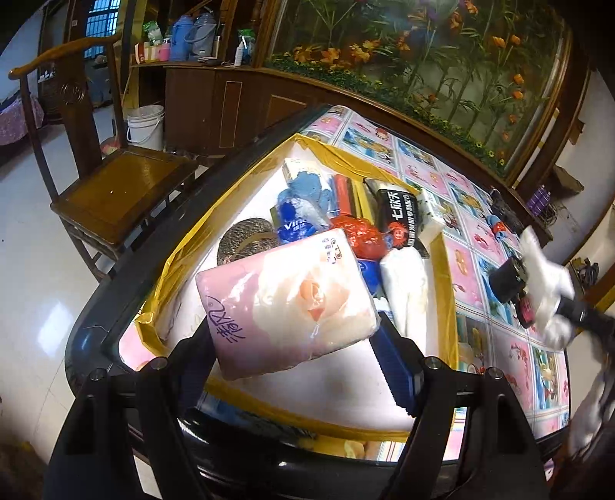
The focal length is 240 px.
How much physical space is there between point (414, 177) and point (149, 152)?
0.89 m

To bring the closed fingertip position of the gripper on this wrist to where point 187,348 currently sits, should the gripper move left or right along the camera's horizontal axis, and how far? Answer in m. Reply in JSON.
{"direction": "left", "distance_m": 0.042}

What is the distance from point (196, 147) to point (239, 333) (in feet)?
5.39

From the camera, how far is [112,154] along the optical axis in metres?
0.67

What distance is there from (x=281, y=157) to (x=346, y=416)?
29.4 cm

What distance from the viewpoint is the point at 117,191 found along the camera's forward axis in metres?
0.57

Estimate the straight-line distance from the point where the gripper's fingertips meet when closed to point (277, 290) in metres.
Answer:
0.04

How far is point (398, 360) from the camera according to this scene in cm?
7.6

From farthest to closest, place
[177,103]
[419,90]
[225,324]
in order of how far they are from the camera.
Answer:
[177,103] → [419,90] → [225,324]

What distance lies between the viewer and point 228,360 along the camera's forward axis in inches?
3.59

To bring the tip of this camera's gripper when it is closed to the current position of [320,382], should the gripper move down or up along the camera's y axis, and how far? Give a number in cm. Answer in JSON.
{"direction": "down", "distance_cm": 5.8}

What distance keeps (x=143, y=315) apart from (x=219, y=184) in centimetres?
19.3

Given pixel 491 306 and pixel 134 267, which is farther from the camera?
pixel 491 306

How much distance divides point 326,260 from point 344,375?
0.350 ft

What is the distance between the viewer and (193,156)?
1425 mm

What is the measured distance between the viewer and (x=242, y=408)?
0.349 ft

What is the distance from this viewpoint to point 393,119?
3.629 feet

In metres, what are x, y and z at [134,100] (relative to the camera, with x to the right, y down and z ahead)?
(-1.287, -1.210, 1.268)

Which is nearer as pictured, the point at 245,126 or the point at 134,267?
the point at 134,267

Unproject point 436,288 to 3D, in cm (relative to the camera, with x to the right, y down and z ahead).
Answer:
(14.9, 3.8, 22.0)

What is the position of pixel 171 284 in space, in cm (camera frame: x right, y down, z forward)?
(-8.2, 2.1, 14.1)

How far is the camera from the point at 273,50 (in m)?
1.05

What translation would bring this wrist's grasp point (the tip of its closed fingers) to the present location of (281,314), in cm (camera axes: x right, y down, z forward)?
(-0.6, -1.0, -3.5)

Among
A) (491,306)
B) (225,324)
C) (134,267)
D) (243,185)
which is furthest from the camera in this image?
(491,306)

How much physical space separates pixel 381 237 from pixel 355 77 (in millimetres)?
1331

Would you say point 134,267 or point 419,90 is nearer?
point 134,267

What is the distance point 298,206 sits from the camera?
0.683 feet
